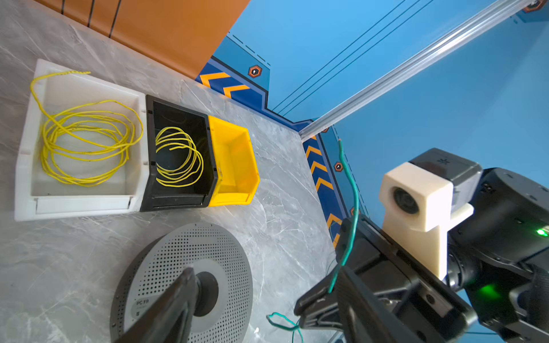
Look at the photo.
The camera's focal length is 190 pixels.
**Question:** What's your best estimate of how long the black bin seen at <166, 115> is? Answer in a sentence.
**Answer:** The actual length of the black bin seen at <166, 115> is close to 18.3 cm.

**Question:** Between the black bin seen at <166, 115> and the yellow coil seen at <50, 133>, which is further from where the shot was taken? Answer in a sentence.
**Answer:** Between the yellow coil seen at <50, 133> and the black bin seen at <166, 115>, the object deeper in the scene is the black bin.

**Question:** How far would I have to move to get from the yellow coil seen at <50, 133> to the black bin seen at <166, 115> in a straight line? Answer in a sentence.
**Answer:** The distance separating the yellow coil seen at <50, 133> and the black bin seen at <166, 115> is roughly 16.2 cm.

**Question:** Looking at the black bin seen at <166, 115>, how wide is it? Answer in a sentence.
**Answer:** The true width of the black bin seen at <166, 115> is 11.6 cm.

